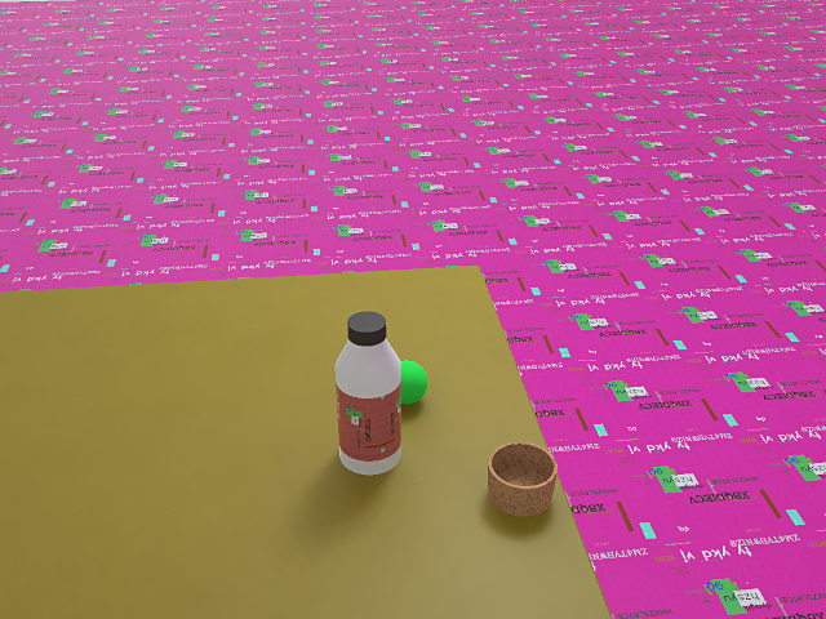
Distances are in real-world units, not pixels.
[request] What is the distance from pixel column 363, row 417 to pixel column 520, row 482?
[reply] 13.9 cm.
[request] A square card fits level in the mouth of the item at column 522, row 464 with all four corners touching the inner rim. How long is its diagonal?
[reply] 4.9 cm.
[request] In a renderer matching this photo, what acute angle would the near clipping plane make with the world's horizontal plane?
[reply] 58 degrees.
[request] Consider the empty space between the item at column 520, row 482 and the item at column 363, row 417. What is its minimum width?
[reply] 7.8 cm.
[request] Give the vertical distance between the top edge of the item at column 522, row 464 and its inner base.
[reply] 2.5 cm.
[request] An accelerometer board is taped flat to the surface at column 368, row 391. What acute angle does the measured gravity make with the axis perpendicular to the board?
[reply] 90 degrees.
